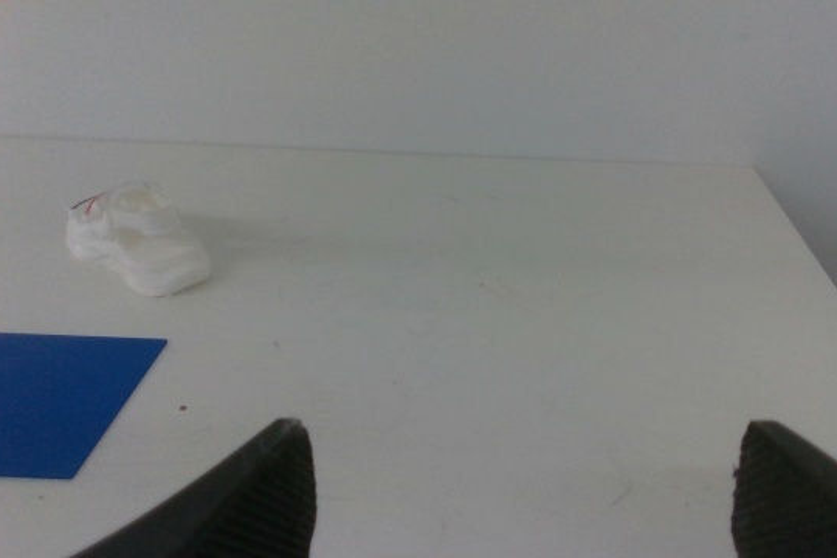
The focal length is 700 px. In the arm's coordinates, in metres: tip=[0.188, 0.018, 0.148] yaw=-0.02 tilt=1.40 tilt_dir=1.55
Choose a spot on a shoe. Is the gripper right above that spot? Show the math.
Shoe: pixel (138, 247)
Spot straight below the gripper: below the image
Error right in the image ≈ -0.222 m
Error up in the image ≈ 0.300 m
Image right, in the arm's axes = (cos(yaw), sin(yaw)) = (cos(-0.02), sin(-0.02)) = (1.000, -0.020)
Image up, in the arm's axes = (-sin(yaw), cos(yaw)) = (0.020, 1.000)
Move = error right · image right + error up · image up = -0.222 · (1.000, -0.020) + 0.300 · (0.020, 1.000) = (-0.216, 0.304) m
Target = tip + move = (0.188, 0.018) + (-0.216, 0.304) = (-0.028, 0.322) m
Distance to move = √((-0.216)² + 0.304²) = 0.373 m
Lined up (within 0.02 m)? 0.373 ≥ 0.02, so no
